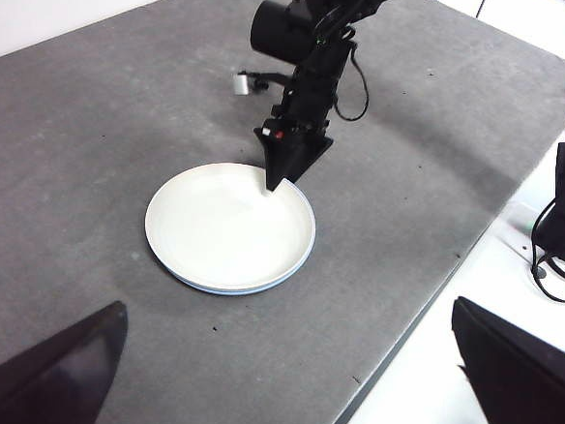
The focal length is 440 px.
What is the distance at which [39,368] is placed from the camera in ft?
0.289

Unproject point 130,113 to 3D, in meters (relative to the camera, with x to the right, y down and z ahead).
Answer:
(-0.239, -0.154, 0.695)

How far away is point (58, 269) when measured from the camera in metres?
0.515

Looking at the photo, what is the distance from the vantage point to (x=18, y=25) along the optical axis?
0.757m

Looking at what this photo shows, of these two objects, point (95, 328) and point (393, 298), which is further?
point (393, 298)

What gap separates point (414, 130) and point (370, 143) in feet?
0.291

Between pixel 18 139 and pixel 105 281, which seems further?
pixel 18 139

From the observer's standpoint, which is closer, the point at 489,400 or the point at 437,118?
the point at 489,400

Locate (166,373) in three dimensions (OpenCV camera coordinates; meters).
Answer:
(-0.116, 0.163, 0.450)

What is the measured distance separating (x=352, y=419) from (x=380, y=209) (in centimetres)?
27.8

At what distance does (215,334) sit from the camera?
1.572 ft

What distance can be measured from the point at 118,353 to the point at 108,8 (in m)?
0.908

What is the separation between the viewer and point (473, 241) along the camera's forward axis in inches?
23.09

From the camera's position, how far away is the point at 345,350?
47.8 cm

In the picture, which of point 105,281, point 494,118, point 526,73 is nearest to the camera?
point 105,281

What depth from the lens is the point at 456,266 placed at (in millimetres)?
560

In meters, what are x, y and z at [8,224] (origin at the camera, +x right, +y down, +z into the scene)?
(-0.336, 0.015, 0.549)

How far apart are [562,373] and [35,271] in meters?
0.546

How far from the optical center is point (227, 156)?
652 millimetres

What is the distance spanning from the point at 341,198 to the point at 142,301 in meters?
0.291

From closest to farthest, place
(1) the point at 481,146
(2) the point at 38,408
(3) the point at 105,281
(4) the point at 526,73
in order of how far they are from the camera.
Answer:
(2) the point at 38,408
(3) the point at 105,281
(1) the point at 481,146
(4) the point at 526,73

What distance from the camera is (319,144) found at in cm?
58.1

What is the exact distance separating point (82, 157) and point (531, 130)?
72.2cm
